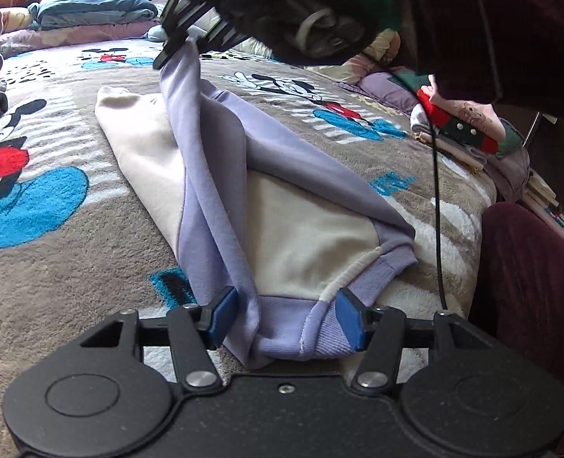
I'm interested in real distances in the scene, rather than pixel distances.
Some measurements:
How far is the spot at (x=254, y=215) from the spot at (x=317, y=291)?
0.075 m
distance from camera to the spot at (x=293, y=28)?
0.172 m
Judge whether the spot at (x=317, y=291) lies more than 0.4 m away from the camera. Answer yes or no.
no
which one closer to camera, the spot at (x=375, y=272) or the spot at (x=438, y=199)?
the spot at (x=375, y=272)
Check whether the spot at (x=63, y=68) lies at a greater depth than the spot at (x=174, y=17). Answer yes or no.
yes
Estimate depth: the spot at (x=254, y=215).
0.214 m
Next, the distance between the spot at (x=438, y=199) and the spot at (x=174, y=17).
0.381 m
